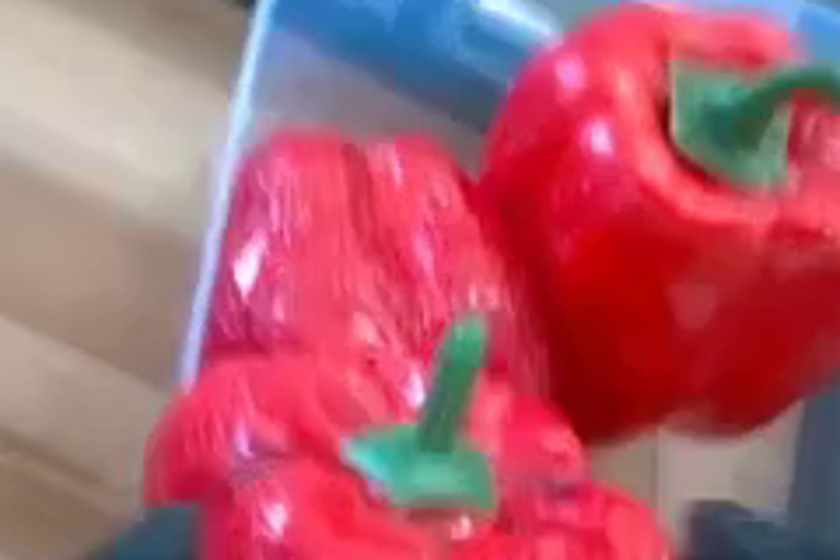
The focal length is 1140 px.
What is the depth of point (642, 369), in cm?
20.0
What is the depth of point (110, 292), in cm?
23.9
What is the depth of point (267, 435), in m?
0.145
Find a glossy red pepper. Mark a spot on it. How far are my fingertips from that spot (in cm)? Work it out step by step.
Where the fingertips would meet: at (468, 553), depth ≈ 10.9 cm
Glossy red pepper: at (365, 260), depth ≈ 18.4 cm
Forward = object depth - fingertip depth = 18.4 - 10.9 = 7.5 cm
Right of the fingertips ≈ -0.9 cm
Down from the fingertips ≈ -3.4 cm
Straight-line distance = sqrt(forward^2 + right^2 + down^2) = sqrt(7.5^2 + (-0.9)^2 + (-3.4)^2) = 8.3 cm
